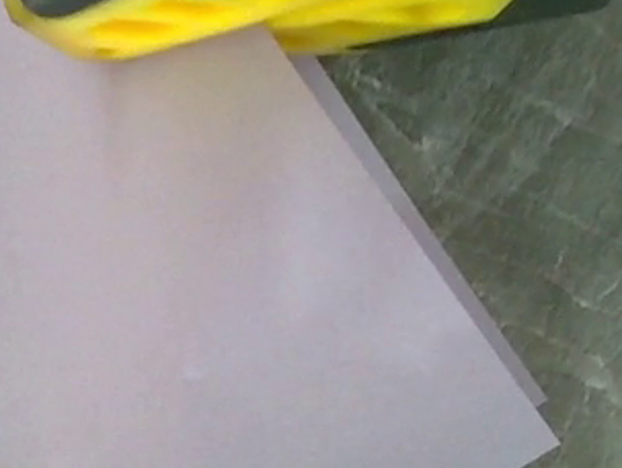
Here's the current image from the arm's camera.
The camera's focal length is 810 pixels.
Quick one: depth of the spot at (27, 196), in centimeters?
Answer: 12.7 centimeters
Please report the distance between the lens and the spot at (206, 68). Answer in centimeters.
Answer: 12.3 centimeters
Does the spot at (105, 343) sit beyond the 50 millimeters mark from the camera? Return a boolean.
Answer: True
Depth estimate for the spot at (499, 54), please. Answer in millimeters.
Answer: 136 millimeters
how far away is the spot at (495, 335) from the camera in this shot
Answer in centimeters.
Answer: 12.7 centimeters
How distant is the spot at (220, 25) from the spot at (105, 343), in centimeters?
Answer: 5.6 centimeters
